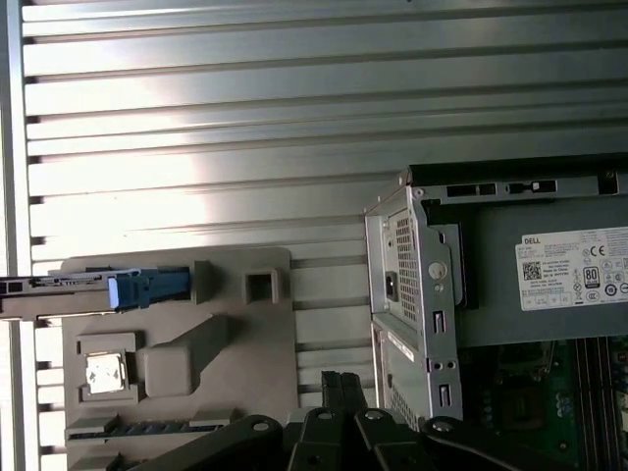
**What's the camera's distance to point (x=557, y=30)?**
Its depth is about 38.9cm.

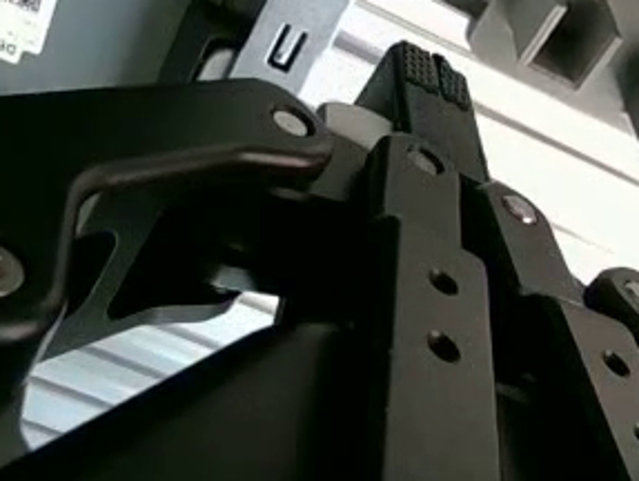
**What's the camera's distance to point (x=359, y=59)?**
Its depth is about 38.4cm.

